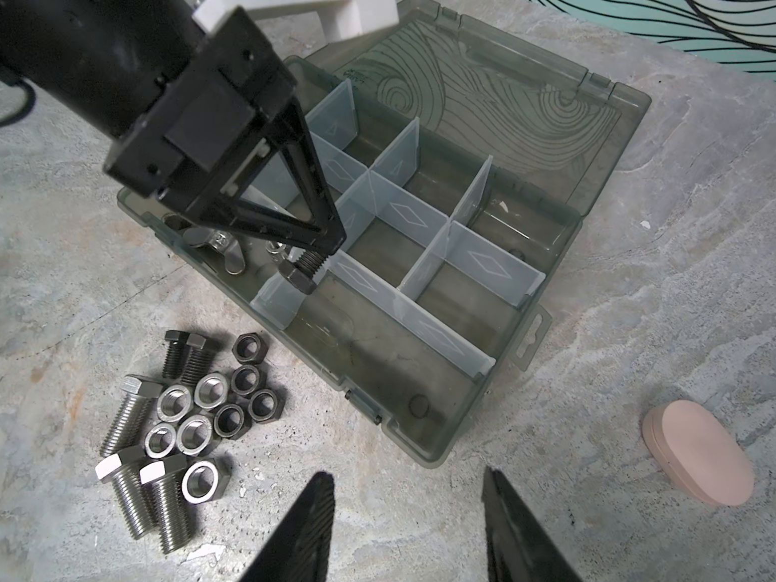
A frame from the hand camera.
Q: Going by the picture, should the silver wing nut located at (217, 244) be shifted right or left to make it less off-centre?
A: right
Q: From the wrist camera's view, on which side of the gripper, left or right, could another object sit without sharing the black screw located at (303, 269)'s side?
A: right
